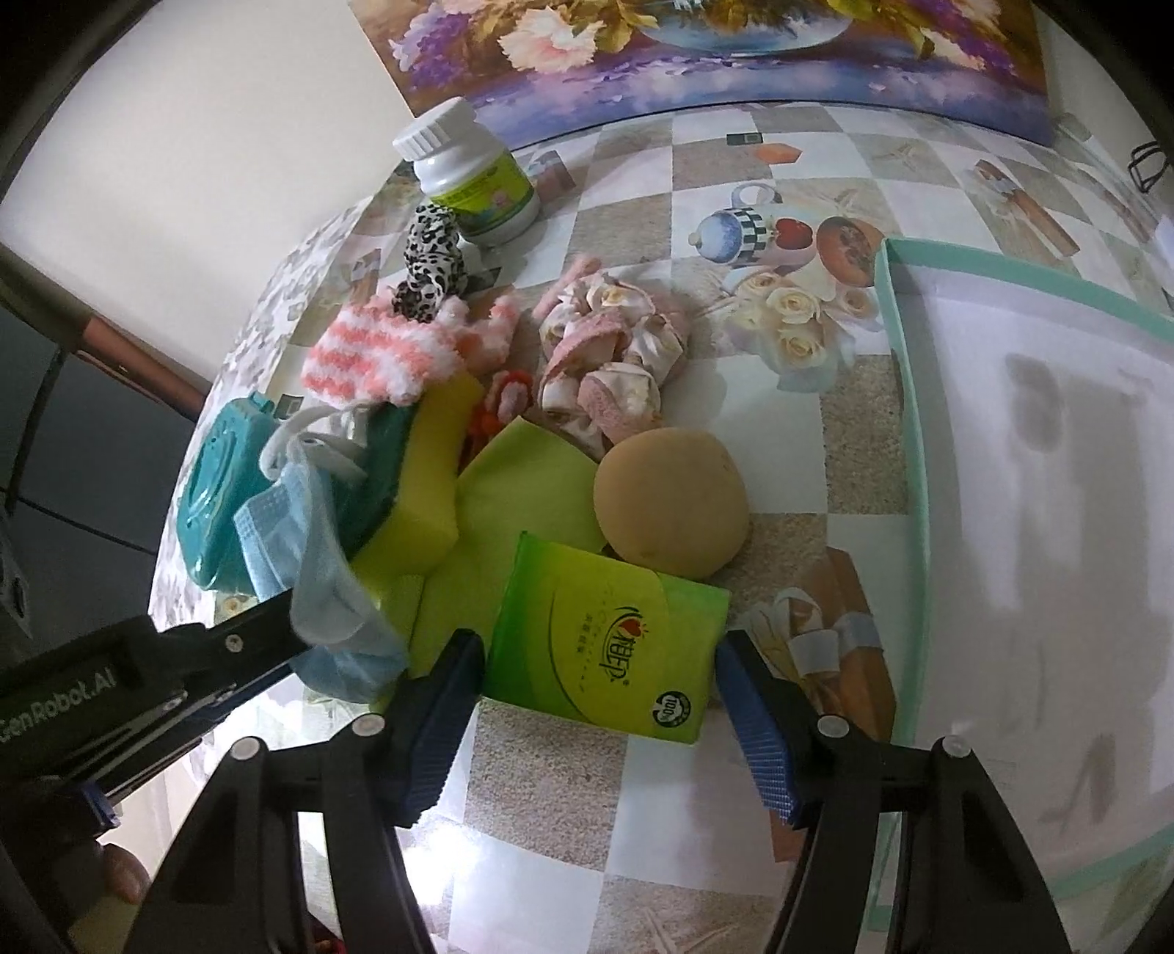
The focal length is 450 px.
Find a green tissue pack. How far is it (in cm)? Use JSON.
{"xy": [606, 635], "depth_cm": 11.5}
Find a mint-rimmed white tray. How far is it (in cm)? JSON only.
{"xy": [899, 353], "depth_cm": 11.6}
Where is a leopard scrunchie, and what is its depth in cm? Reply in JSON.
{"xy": [430, 261], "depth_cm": 20.5}
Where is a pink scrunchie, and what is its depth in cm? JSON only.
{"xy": [613, 368], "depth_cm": 15.6}
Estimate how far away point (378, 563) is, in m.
0.131
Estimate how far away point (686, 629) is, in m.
0.119
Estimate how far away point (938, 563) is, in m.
0.113
